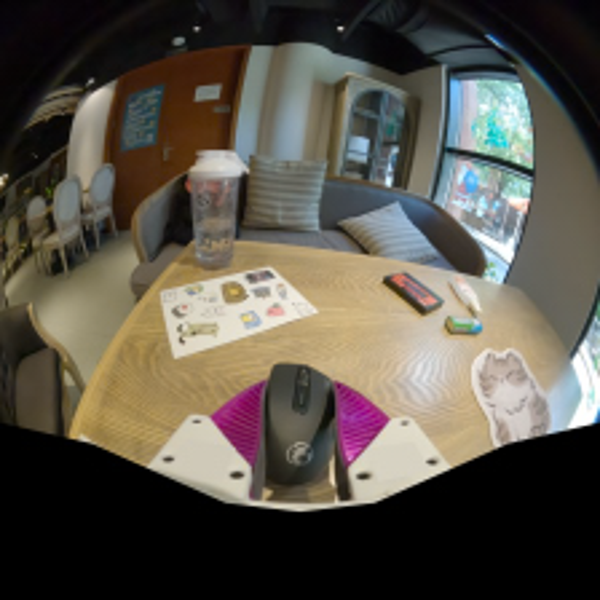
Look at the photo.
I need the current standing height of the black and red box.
Its top is 0.7 inches up.
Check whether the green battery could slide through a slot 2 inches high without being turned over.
Yes.
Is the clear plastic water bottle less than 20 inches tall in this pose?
Yes.
